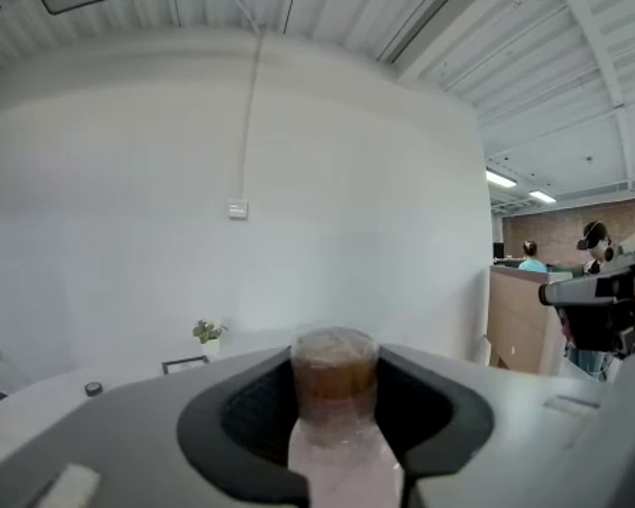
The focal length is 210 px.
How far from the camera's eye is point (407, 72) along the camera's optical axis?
3.867 feet

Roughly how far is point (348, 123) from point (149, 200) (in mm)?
1157

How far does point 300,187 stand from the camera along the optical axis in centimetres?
107.5

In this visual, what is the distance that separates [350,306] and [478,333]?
1262 millimetres

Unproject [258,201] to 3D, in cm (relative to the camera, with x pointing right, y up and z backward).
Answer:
(-28.6, 25.1, -101.9)

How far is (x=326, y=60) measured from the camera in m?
1.133

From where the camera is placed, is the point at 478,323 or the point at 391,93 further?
the point at 478,323

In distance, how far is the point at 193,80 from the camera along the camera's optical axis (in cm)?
91.0

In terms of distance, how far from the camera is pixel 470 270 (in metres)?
1.433

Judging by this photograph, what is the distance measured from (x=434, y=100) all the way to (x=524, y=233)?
613.3 cm

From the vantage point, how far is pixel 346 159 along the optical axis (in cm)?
114.9

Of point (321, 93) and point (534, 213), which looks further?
point (534, 213)

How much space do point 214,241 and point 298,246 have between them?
400mm

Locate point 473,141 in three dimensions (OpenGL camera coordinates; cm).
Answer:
(141.6, 103.2, -153.5)

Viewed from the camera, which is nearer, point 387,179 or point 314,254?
point 314,254

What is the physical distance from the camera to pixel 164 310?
35.16 inches

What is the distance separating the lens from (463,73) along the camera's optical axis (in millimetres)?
1243

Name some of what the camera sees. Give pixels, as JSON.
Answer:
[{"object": "small bottle", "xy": [337, 444]}]
